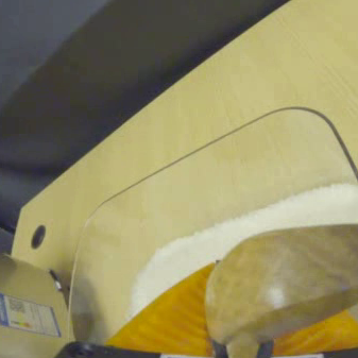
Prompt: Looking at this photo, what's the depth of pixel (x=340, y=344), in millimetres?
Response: 84 millimetres

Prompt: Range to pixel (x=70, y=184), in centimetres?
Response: 62.0 centimetres

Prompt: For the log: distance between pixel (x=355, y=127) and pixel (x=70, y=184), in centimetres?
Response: 49.9 centimetres

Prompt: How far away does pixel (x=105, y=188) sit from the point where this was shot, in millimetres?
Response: 513 millimetres

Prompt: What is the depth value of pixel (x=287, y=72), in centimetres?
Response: 36.7 centimetres

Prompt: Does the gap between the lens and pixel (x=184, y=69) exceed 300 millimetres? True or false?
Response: True

